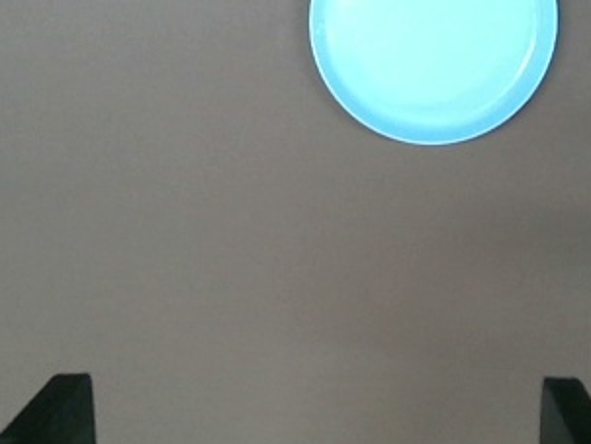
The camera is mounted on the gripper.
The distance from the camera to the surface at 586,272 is 0.60 meters.
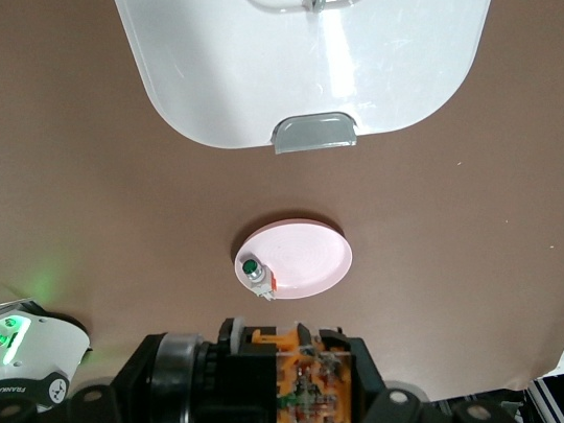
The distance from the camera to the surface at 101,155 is 0.49 meters.
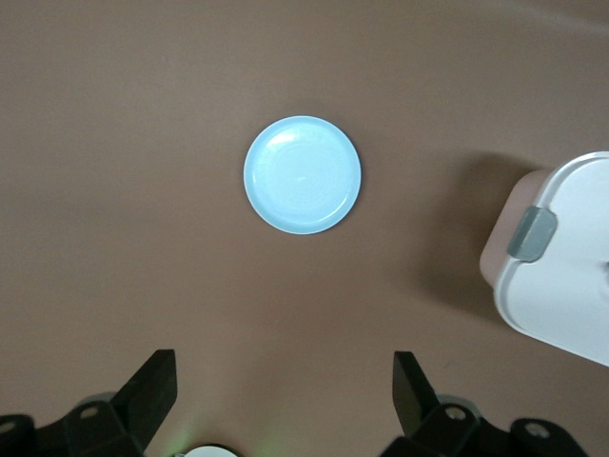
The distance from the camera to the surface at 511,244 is 0.46 meters.
